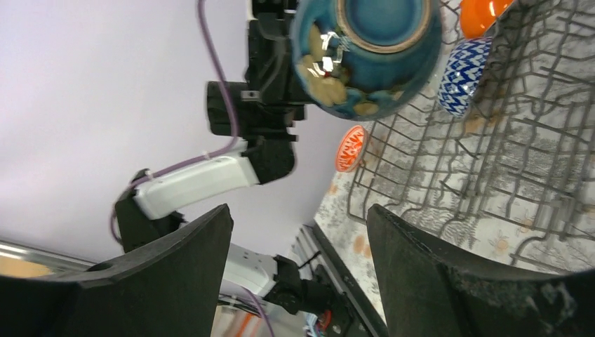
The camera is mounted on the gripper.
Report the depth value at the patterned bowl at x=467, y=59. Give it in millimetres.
390 millimeters.
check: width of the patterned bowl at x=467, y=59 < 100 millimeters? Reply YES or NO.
YES.
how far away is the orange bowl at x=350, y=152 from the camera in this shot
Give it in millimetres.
696 millimeters.
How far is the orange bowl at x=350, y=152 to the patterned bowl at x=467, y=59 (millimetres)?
338 millimeters.
